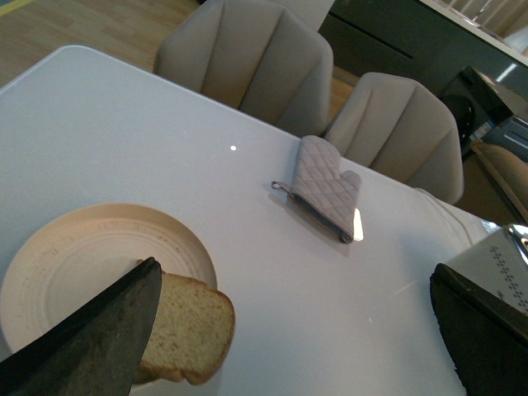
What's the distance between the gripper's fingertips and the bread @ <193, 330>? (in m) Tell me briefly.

0.276 m, roughly.

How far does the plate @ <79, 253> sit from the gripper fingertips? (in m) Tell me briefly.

approx 0.366 m

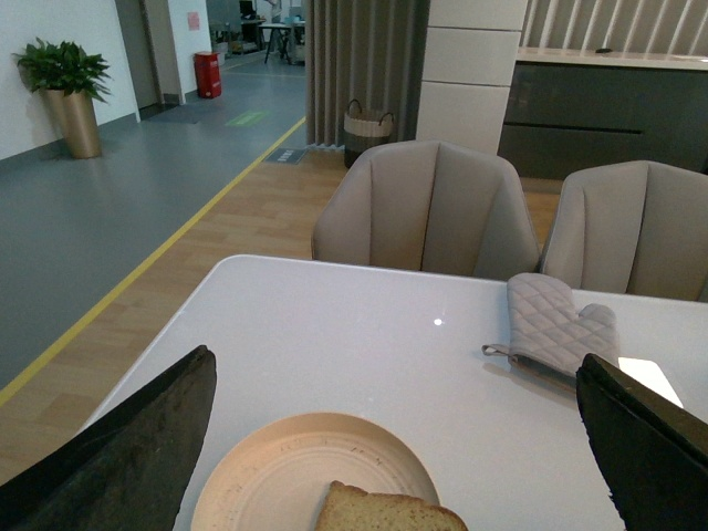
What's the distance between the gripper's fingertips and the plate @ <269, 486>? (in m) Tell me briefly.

0.396 m, roughly.

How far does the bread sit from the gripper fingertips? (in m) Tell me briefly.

approx 0.353 m

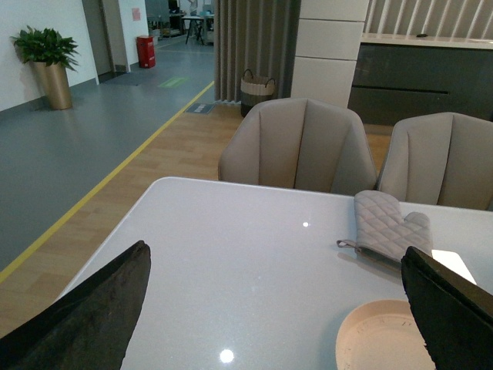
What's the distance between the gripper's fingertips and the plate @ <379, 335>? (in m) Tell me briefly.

0.427 m, roughly.

